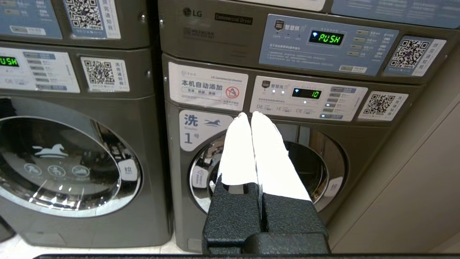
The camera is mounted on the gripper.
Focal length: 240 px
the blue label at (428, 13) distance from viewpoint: 46.6 cm
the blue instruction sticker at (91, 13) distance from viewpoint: 48.0 cm
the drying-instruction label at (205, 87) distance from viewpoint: 57.2 cm
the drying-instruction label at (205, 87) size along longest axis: 18.9 cm
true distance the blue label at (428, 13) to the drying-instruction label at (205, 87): 48.9 cm
